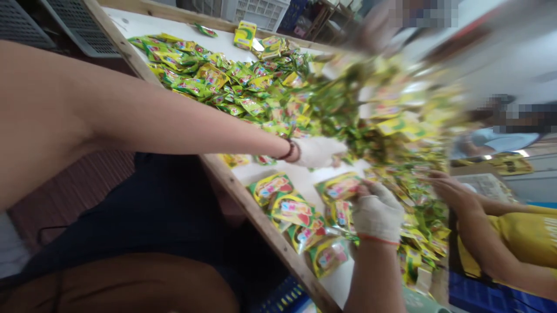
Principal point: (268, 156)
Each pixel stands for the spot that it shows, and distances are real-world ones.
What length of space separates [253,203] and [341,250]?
0.23 m

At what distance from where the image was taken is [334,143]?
244 millimetres

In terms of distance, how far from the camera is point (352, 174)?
0.900ft

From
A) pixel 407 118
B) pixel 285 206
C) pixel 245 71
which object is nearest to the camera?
pixel 285 206

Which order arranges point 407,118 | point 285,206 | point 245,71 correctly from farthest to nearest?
point 407,118
point 245,71
point 285,206

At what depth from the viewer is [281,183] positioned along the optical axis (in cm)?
27.9

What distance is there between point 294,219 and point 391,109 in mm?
506

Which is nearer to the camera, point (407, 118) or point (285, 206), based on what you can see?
point (285, 206)

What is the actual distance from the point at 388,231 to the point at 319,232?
4.45 inches

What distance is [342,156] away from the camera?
0.42 metres

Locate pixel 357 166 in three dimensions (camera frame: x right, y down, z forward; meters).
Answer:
(0.290, 0.045, 0.446)

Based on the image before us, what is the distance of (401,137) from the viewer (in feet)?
1.36

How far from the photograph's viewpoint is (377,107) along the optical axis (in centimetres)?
42.4

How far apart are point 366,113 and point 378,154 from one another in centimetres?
20.6

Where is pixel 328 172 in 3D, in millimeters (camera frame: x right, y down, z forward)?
(172, 62, 388)

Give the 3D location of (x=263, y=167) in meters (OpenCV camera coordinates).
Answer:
(-0.011, 0.035, 0.294)

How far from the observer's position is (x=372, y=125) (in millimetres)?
439

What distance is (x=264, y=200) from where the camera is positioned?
24.9cm

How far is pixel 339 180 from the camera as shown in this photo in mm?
268

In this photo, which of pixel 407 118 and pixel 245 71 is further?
pixel 407 118

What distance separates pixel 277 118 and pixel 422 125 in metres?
0.47

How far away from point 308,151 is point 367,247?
227 millimetres

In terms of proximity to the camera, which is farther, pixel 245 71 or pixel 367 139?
pixel 367 139
